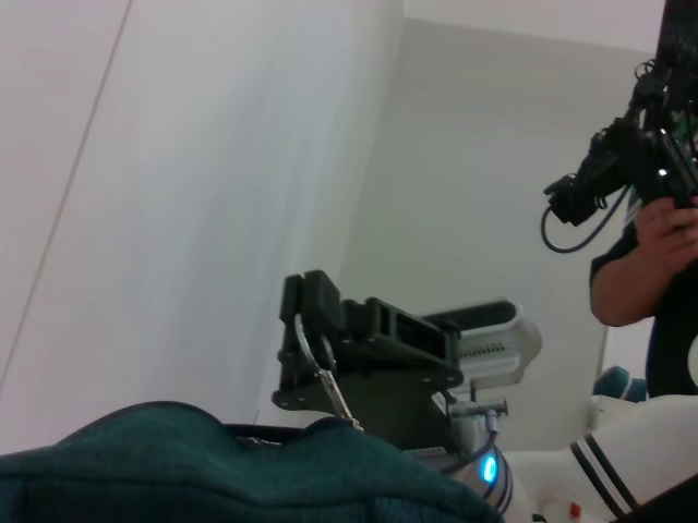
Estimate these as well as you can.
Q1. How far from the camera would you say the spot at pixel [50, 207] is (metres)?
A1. Depth: 0.58 meters.

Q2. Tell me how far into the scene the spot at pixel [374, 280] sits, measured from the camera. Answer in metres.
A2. Approximately 1.60 meters.

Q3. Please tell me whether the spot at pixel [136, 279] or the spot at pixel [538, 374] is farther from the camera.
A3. Probably the spot at pixel [538, 374].

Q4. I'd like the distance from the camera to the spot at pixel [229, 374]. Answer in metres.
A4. Depth: 1.06 meters.

